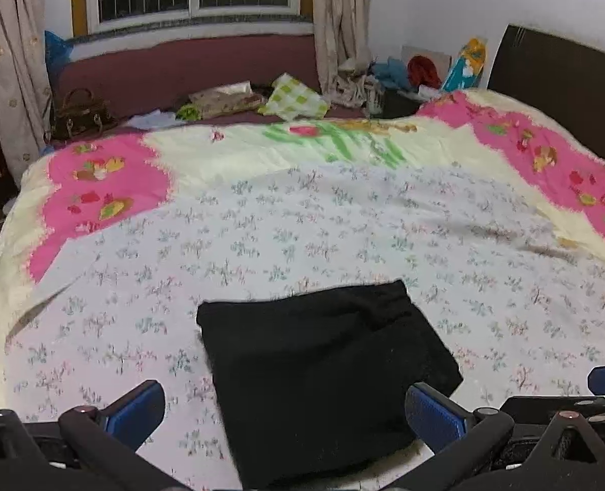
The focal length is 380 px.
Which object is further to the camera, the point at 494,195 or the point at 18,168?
the point at 18,168

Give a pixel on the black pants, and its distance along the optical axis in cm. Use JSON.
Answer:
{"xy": [323, 377], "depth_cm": 37.6}

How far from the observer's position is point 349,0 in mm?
1933

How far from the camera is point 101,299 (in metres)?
0.51

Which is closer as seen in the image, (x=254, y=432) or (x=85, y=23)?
(x=254, y=432)

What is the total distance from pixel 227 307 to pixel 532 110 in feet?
4.75

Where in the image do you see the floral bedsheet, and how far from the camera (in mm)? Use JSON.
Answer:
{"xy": [333, 229], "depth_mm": 692}

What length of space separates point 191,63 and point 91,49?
0.60m

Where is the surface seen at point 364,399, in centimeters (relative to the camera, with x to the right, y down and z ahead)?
(6.4, 15.3, 35.1)

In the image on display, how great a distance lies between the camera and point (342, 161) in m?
0.87

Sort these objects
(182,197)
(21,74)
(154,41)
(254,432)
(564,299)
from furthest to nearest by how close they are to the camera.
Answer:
1. (154,41)
2. (21,74)
3. (182,197)
4. (564,299)
5. (254,432)

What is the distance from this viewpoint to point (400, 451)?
0.34 metres

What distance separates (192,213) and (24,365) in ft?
1.37

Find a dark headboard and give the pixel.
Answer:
(597,102)

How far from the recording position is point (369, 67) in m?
2.19

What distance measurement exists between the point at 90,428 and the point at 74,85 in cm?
217.5

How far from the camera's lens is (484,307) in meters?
0.54

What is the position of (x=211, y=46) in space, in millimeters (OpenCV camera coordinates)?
(-497, -1155, 1903)

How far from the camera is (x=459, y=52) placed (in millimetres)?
1875

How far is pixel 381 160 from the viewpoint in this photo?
98.3 centimetres
